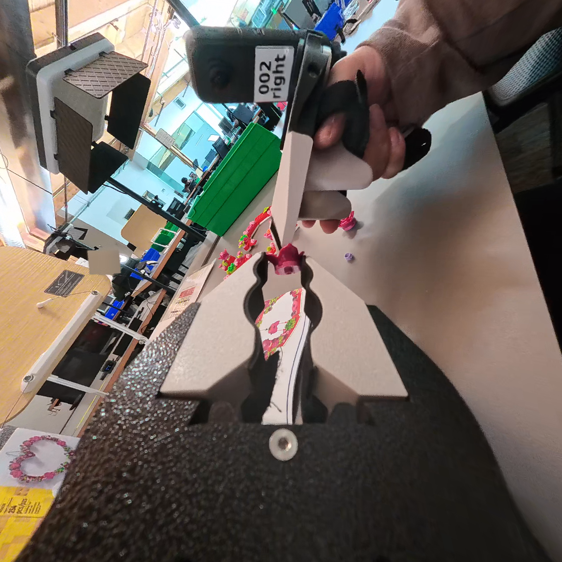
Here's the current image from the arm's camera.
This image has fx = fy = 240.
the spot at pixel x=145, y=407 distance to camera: 6.0 centimeters
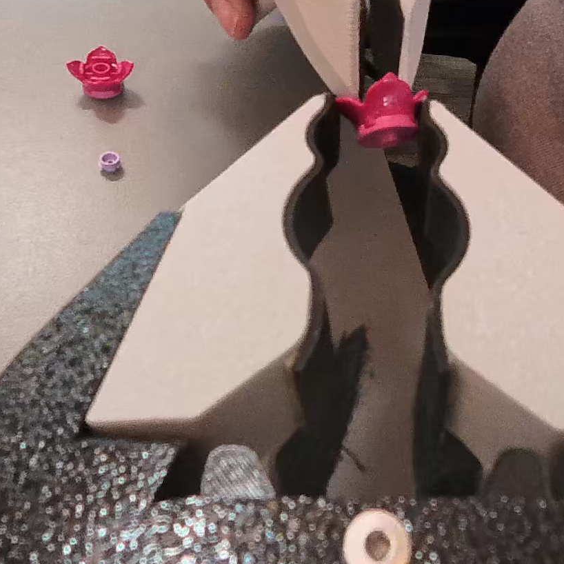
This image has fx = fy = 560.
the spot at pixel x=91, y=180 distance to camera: 21.1 centimeters
